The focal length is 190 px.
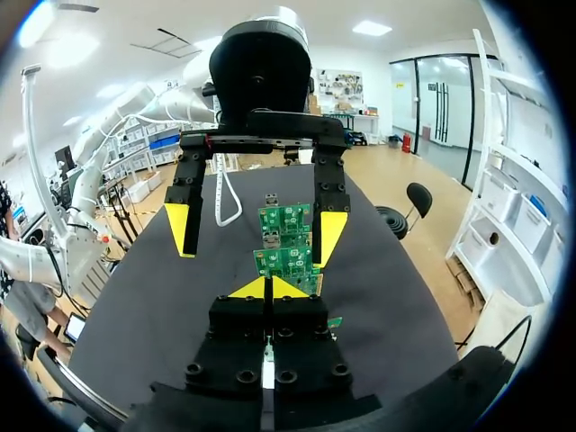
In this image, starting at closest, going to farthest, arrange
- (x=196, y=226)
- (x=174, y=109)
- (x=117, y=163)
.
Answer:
1. (x=196, y=226)
2. (x=174, y=109)
3. (x=117, y=163)

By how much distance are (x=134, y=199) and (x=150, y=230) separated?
278.9 centimetres

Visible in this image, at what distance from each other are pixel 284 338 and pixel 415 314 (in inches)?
10.81

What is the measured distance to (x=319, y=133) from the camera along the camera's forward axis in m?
0.135

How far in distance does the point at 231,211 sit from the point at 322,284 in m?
0.333

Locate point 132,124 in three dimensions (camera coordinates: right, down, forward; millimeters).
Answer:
(-3730, -2228, 3497)

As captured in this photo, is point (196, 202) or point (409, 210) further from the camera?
point (409, 210)

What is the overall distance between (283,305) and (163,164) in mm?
5084

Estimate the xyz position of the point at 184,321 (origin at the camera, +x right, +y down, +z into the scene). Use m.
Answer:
(-0.150, 0.180, 0.243)

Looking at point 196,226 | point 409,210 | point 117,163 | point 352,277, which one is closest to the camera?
point 196,226

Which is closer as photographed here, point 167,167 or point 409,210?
point 409,210

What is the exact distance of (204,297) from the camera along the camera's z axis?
28.8 cm

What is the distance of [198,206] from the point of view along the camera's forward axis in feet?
0.449

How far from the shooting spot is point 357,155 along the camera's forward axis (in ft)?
10.856

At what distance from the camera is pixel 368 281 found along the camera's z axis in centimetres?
28.0

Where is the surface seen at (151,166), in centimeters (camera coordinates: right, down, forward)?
(-313.5, -109.5, 393.8)

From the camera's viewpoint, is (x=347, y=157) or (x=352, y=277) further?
(x=347, y=157)

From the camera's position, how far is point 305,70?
9.6 centimetres

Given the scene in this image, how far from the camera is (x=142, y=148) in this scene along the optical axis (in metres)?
2.955

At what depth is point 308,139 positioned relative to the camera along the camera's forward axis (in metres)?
0.141

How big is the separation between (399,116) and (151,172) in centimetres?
581.3

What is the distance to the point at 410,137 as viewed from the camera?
10.914 ft

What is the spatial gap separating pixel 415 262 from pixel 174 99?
5.428 feet
